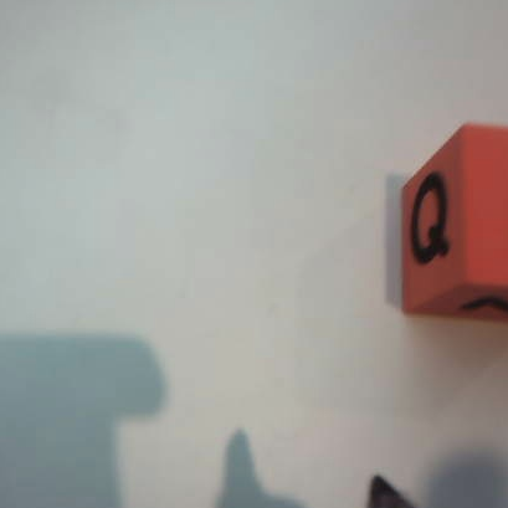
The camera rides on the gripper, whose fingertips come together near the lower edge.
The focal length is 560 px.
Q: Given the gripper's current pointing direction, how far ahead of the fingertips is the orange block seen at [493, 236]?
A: around 3.5 in
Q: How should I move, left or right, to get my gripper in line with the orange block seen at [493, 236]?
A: right
